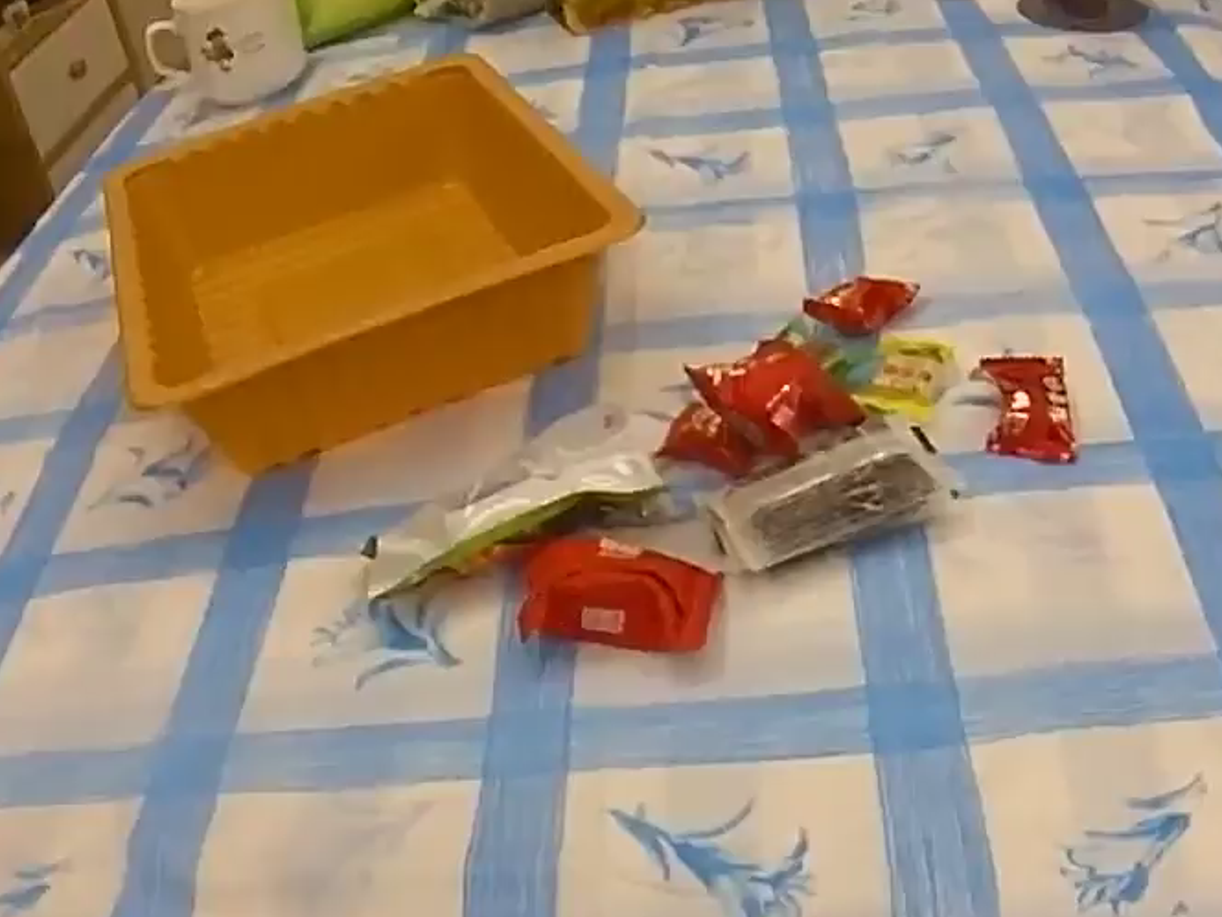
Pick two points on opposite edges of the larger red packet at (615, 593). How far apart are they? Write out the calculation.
Real size ≈ 6.5 cm
Edges: (521, 581), (718, 607)
Size in pixels = √((718 - 521)² + (607 - 581)²) = 199 px
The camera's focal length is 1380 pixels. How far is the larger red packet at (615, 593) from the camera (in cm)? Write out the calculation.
Depth = focal length × real size / size in pixels = 1380 × 6.5 / 199 = 45.1 cm
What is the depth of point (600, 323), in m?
0.601
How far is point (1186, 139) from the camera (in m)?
0.670
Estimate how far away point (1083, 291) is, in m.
0.573
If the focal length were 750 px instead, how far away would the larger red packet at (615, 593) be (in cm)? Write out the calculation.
Depth = focal length × real size / size in pixels = 750 × 6.5 / 199 = 24.5 cm
